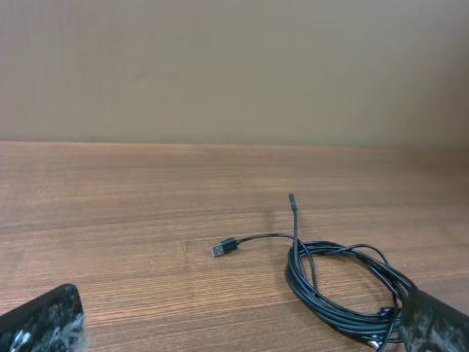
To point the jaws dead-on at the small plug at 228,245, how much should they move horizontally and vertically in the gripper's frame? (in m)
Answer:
Move 0.020 metres left and 0.151 metres down.
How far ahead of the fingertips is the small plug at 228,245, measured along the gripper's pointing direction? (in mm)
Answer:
235 millimetres from the fingertips.
